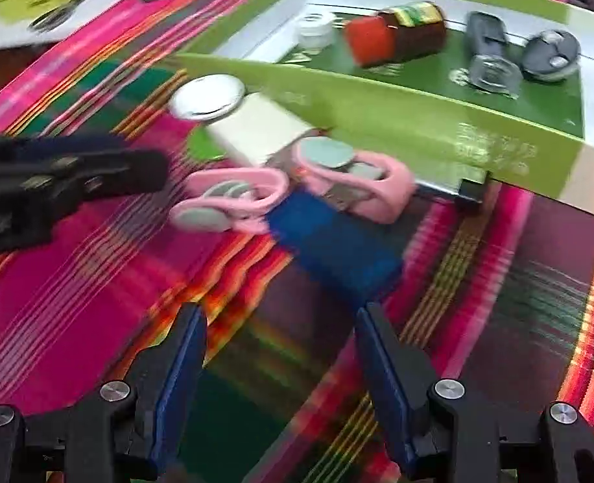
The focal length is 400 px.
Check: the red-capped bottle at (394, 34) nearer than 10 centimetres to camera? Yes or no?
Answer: no
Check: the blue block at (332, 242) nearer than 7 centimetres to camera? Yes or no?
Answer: no
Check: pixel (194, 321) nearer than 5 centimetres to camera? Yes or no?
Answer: no
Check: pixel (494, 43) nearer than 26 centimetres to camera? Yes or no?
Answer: yes
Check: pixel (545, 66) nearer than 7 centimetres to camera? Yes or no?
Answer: no
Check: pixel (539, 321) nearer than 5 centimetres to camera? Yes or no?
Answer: no
